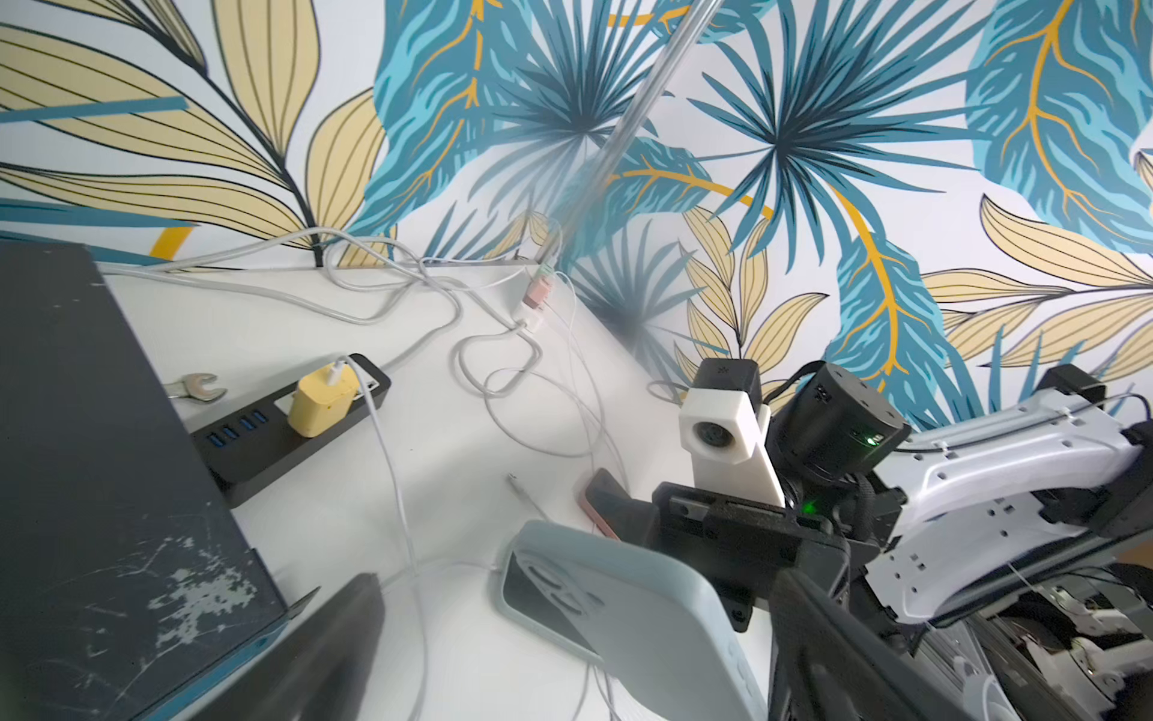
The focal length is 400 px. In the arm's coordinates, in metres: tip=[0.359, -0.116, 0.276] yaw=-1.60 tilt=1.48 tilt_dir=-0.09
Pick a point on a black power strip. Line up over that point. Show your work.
Black power strip: pixel (262, 437)
Where the gripper would land: below the picture
Offset right in the picture ≈ -0.129 m
Offset up in the picture ≈ 0.170 m
Picture right, in the arm's axes = (cos(yaw), sin(yaw)) = (cos(-1.60), sin(-1.60)) = (-0.029, -1.000)
Picture up, in the arm's axes = (-sin(yaw), cos(yaw)) = (1.000, -0.029)
Move = offset right * picture right + offset up * picture up = -0.129 * (-0.029, -1.000) + 0.170 * (1.000, -0.029) = (0.174, 0.124) m
Target = tip + move = (0.359, -0.116) + (0.174, 0.124) = (0.533, 0.008) m
Length of the move = sqrt(0.174^2 + 0.124^2) = 0.214 m
Lined up before the move (within 0.02 m)? 0.214 >= 0.02, so no
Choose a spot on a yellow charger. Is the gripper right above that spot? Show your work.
Yellow charger: pixel (322, 404)
Where the gripper would land: below the picture
Offset right in the picture ≈ -0.102 m
Offset up in the picture ≈ 0.182 m
Picture right, in the arm's axes = (cos(yaw), sin(yaw)) = (cos(-1.60), sin(-1.60)) = (-0.029, -1.000)
Picture up, in the arm's axes = (-sin(yaw), cos(yaw)) = (1.000, -0.029)
Move = offset right * picture right + offset up * picture up = -0.102 * (-0.029, -1.000) + 0.182 * (1.000, -0.029) = (0.185, 0.097) m
Target = tip + move = (0.359, -0.116) + (0.185, 0.097) = (0.544, -0.019) m
Length of the move = sqrt(0.185^2 + 0.097^2) = 0.209 m
Lined up (within 0.02 m)? 0.209 >= 0.02, so no
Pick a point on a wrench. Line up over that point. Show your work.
Wrench: pixel (196, 386)
Where the gripper would land: below the picture
Offset right in the picture ≈ -0.194 m
Offset up in the picture ≈ 0.204 m
Picture right, in the arm's axes = (cos(yaw), sin(yaw)) = (cos(-1.60), sin(-1.60)) = (-0.029, -1.000)
Picture up, in the arm's axes = (-sin(yaw), cos(yaw)) = (1.000, -0.029)
Move = offset right * picture right + offset up * picture up = -0.194 * (-0.029, -1.000) + 0.204 * (1.000, -0.029) = (0.210, 0.188) m
Target = tip + move = (0.359, -0.116) + (0.210, 0.188) = (0.569, 0.072) m
Length of the move = sqrt(0.210^2 + 0.188^2) = 0.282 m
Lined up before the move (within 0.02 m)? 0.282 >= 0.02, so no
